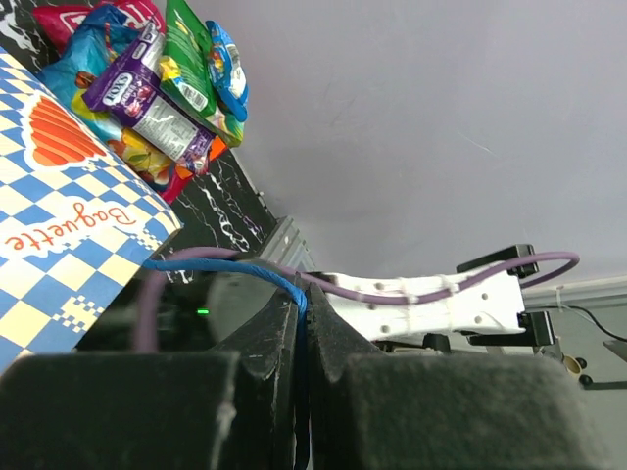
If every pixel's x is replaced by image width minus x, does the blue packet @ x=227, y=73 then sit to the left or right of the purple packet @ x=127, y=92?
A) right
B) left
B
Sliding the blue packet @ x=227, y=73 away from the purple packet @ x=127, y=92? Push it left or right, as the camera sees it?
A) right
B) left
A
